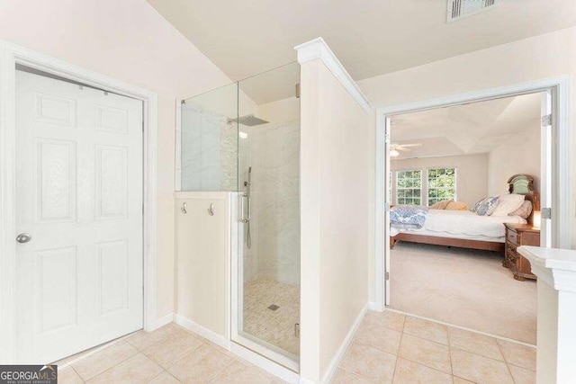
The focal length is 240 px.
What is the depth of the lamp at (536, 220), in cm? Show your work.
Endpoints: (537, 210), (537, 228)
Real size: about 26.8 cm
Apparent size = 228 - 210 = 18 px
Distance = focal length * real size / apparent size = 240 * 26.8 / 18 = 357.3 cm
